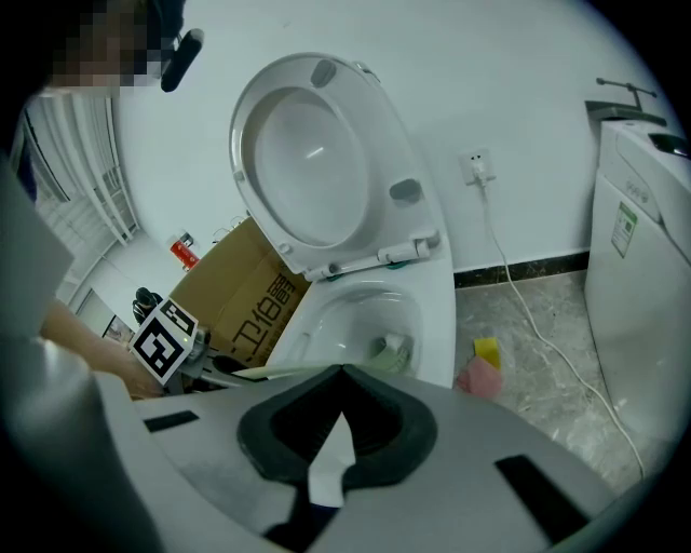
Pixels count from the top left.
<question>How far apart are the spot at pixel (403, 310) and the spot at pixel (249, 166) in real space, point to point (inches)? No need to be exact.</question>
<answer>17 in.</answer>
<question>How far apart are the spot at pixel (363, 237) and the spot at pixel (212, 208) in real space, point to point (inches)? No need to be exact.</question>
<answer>40 in.</answer>
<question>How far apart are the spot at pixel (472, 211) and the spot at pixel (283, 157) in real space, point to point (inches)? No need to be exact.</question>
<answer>19 in.</answer>
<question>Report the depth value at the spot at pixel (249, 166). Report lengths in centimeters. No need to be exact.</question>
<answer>27 cm.</answer>
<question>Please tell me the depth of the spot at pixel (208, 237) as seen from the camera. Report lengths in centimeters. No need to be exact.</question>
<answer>101 cm.</answer>
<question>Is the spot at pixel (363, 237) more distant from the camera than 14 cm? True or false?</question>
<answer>True.</answer>
